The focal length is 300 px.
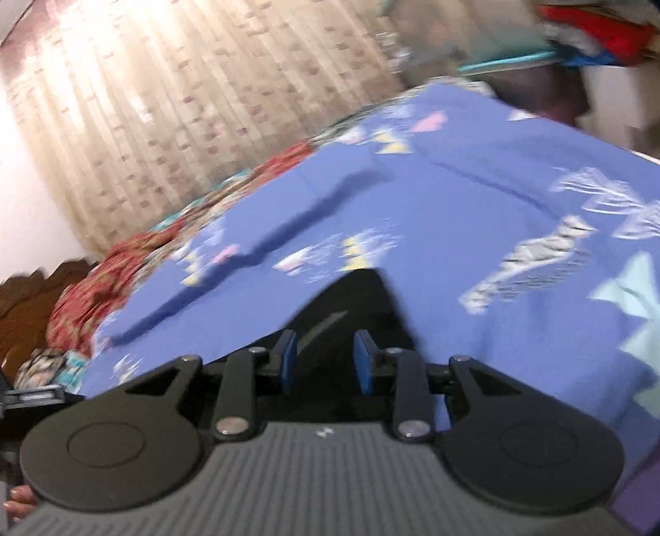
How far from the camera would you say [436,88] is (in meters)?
0.648

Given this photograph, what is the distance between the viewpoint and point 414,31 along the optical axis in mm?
931

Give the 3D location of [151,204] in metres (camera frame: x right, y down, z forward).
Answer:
(-0.907, -0.316, 1.429)

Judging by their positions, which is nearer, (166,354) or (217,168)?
(166,354)

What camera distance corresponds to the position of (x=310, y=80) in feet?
4.042

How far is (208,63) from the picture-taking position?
1.134 meters

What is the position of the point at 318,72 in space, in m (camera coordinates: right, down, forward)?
(-0.021, -0.879, 1.212)

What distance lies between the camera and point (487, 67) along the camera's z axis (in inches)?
22.23

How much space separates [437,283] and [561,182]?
0.194 m

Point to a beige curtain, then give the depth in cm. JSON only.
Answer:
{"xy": [144, 103], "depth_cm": 117.6}

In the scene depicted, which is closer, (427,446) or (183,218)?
(427,446)

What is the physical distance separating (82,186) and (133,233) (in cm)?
44.2

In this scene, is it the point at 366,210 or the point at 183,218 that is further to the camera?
the point at 183,218

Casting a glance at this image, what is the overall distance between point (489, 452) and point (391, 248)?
1.139ft

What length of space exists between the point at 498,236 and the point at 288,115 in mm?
1279

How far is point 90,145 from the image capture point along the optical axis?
1.218m

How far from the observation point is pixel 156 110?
1203 mm

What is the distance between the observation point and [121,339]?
2.576ft
